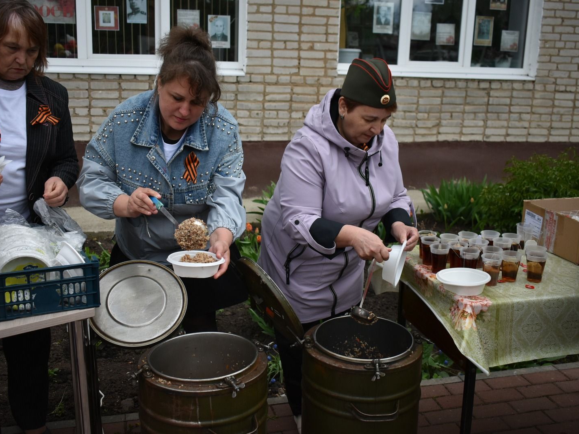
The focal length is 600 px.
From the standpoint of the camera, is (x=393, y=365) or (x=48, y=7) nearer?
(x=393, y=365)

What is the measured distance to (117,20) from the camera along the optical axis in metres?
6.58

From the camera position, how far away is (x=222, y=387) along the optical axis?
214 cm

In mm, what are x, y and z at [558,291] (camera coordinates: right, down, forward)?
(1209, 336, 2729)

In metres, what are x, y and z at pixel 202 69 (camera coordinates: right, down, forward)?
(-0.37, -0.62, 2.51)

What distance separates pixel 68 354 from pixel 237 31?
171 inches

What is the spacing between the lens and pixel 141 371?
2.24 metres

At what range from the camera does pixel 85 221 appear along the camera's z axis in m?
6.12

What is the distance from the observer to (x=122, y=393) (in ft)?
11.7

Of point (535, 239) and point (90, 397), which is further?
point (535, 239)

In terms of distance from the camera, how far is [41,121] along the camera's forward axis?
8.86 feet

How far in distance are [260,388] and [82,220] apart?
4.40 metres

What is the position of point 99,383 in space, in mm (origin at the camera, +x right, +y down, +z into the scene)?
(-1139, 1000, 3571)

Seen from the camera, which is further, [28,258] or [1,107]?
[1,107]

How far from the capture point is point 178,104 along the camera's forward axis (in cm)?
256

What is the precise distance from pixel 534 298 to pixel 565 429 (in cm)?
114

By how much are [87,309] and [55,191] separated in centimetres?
63

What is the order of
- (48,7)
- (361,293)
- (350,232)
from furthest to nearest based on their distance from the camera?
(48,7) → (361,293) → (350,232)

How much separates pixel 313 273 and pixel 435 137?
5.24m

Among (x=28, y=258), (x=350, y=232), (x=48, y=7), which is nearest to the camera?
(x=28, y=258)

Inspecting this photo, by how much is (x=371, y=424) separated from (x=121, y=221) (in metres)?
1.45

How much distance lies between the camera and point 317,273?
114 inches

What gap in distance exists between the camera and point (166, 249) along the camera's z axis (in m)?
2.78
